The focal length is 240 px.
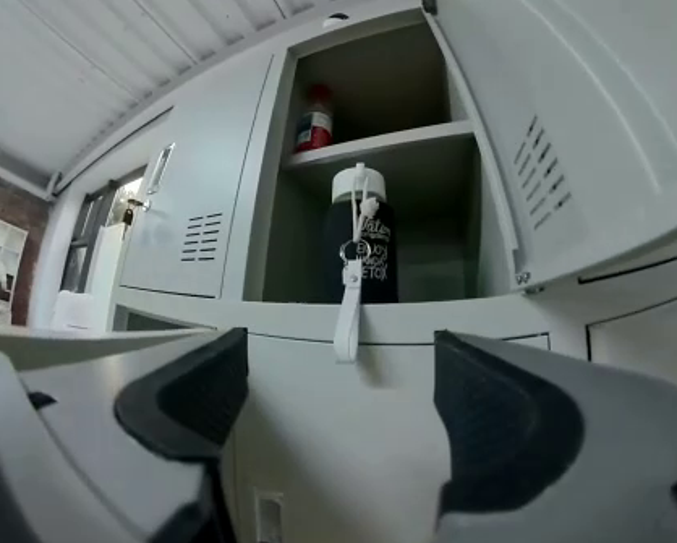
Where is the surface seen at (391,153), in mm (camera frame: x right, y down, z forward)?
(68, -148, 280)

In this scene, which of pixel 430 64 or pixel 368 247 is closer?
pixel 368 247

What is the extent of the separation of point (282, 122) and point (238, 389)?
33.0 centimetres

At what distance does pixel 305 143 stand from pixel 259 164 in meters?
0.138

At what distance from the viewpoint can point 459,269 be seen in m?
0.531

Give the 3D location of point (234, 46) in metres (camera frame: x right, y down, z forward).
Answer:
(-0.654, -1.335, 1.014)

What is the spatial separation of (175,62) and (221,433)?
82.89 inches

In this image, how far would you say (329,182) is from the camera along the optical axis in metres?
0.339

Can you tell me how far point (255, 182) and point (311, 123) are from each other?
19.4 centimetres

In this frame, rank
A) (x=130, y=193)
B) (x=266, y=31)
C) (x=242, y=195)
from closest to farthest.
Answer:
(x=242, y=195), (x=266, y=31), (x=130, y=193)

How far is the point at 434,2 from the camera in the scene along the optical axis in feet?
0.652

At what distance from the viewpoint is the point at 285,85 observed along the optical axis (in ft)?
0.993

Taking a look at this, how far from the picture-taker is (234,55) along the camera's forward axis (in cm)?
97.6

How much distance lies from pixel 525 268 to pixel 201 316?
0.302 m

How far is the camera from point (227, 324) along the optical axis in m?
0.240

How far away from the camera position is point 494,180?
0.568 feet

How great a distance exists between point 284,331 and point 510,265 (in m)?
0.190

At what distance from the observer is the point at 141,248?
1.085ft

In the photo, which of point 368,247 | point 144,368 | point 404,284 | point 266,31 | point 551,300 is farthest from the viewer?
point 266,31

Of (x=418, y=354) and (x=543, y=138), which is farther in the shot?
(x=418, y=354)

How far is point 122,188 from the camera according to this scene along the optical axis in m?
2.044

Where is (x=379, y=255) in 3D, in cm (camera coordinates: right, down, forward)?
(4.0, -1.5, 23.8)

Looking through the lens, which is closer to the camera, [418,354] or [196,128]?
[418,354]
